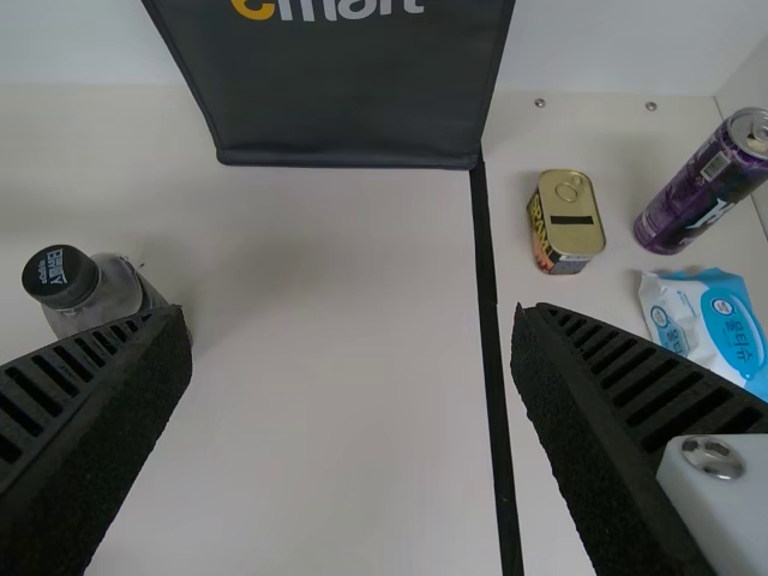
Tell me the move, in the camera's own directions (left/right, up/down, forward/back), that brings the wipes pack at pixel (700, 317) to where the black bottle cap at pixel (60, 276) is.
Left by 48.2cm / up by 3.3cm / back by 11.8cm.
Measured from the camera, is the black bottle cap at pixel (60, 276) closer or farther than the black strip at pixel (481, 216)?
Closer.
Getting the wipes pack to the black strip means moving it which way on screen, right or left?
Left.
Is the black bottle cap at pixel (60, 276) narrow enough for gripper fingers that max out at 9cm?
Yes.
